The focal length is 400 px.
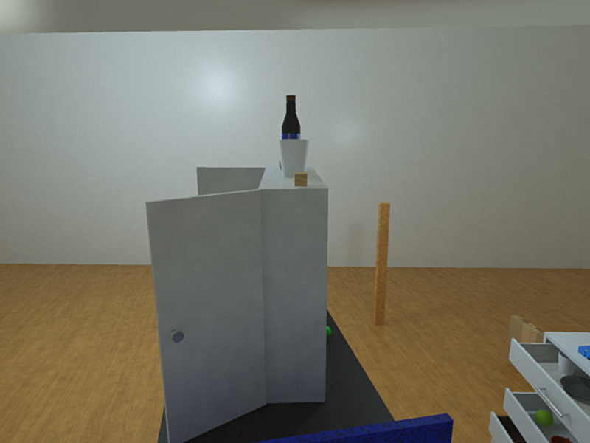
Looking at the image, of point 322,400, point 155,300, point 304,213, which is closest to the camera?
point 155,300

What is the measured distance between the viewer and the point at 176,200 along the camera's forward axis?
78.0 cm

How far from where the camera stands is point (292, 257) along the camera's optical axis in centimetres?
93.3

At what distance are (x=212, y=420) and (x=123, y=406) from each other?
66.25 inches

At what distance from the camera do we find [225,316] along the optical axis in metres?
0.894

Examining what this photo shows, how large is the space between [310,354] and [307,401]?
13.4 cm

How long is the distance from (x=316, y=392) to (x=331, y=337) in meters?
0.328

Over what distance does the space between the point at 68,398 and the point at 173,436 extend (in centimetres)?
191.5

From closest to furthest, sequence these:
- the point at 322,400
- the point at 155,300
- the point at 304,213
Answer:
the point at 155,300, the point at 304,213, the point at 322,400

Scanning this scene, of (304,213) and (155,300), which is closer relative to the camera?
(155,300)

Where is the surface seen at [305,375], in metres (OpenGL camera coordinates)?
(0.027, -0.389, -1.007)

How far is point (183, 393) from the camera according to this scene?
0.870 meters

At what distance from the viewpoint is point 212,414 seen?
924 mm

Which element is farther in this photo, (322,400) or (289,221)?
(322,400)

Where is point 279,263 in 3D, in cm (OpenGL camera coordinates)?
(-3.6, -9.8, -93.5)

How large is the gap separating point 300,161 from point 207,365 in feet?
1.832

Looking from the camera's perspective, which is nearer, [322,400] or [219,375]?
[219,375]

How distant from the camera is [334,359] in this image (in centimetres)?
121.4

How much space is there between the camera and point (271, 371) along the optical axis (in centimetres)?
100.1

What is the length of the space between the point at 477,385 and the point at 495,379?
148mm

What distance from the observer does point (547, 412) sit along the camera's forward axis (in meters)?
1.742

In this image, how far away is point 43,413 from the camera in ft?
7.337

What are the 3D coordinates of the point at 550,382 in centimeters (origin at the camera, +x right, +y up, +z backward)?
(95.8, -60.4, -149.2)
